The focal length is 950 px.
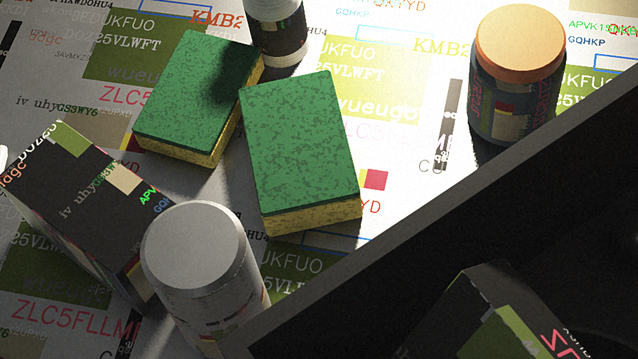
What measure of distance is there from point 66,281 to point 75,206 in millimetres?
84

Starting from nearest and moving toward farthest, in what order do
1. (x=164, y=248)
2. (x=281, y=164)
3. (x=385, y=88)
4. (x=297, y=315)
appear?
(x=297, y=315) < (x=164, y=248) < (x=281, y=164) < (x=385, y=88)

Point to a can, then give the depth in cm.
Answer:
(203, 272), 56.6 cm

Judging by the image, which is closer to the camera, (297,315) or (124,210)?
(297,315)

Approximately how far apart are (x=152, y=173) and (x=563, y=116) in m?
0.34

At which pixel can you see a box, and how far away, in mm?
(87, 209), 649 mm

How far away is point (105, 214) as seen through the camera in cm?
64.6

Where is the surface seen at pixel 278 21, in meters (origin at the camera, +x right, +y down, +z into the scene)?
(-0.032, -0.122, 0.735)

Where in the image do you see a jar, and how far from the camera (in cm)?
(515, 72), 64.5 cm

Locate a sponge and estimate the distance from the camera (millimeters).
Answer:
[198,98], 746 millimeters

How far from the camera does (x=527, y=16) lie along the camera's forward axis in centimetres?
66.6

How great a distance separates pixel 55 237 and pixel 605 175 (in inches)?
15.21

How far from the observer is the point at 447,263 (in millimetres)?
578

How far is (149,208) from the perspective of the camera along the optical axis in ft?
2.12

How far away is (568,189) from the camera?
611 mm

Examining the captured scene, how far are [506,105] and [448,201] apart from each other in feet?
0.59

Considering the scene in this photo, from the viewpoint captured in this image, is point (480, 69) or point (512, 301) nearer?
point (512, 301)

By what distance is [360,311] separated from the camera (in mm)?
550

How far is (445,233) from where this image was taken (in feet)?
1.76

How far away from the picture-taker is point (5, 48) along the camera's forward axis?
0.82 meters

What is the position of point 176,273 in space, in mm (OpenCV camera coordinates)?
(-85, 56, 568)
